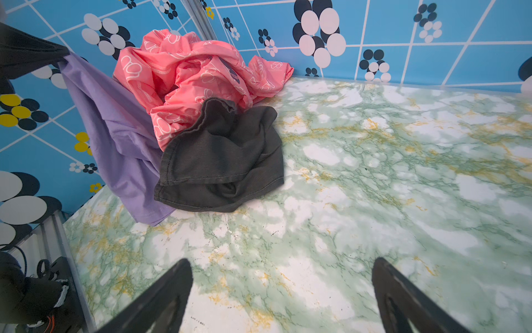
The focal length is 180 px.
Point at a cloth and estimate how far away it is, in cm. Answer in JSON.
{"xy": [222, 160], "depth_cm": 36.6}
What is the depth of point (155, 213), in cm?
40.1
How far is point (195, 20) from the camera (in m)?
0.694
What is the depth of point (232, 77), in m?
0.412
